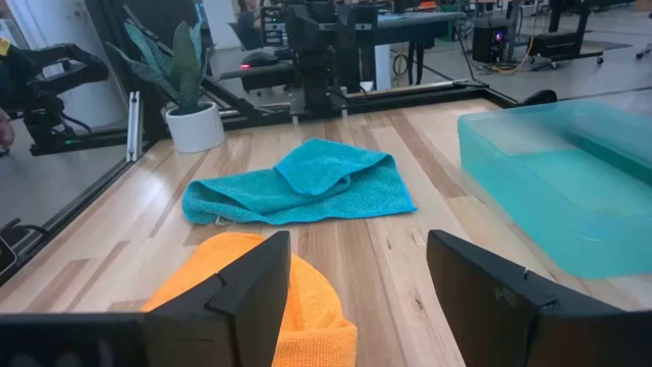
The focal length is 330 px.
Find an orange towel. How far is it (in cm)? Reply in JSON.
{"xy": [318, 336], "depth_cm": 21.0}
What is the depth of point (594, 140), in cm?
44.2
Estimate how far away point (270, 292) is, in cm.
8.0
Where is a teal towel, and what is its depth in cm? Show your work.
Location: (336, 179)
Edge pixels: (185, 191), (398, 173)
Size in the image = √((398 − 185)² + (191 − 173)²) = 214 px
Physical size ≈ 27.9 cm
Depth = focal length × physical size / size in the image = 330 × 27.9 / 214 = 43.0 cm
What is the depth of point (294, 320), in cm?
25.7
